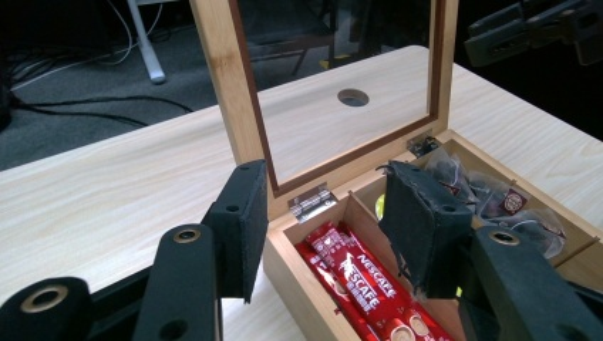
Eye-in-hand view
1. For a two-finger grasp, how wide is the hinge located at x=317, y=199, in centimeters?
The breadth of the hinge located at x=317, y=199 is about 2.0 centimeters.
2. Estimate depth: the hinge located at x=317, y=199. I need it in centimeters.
The hinge located at x=317, y=199 lies at roughly 25.1 centimeters from the camera.
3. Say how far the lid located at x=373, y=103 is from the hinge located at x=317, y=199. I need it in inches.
The Euclidean distance from the lid located at x=373, y=103 to the hinge located at x=317, y=199 measures 3.9 inches.
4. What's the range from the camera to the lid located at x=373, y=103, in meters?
The lid located at x=373, y=103 sits 0.270 meters from the camera.
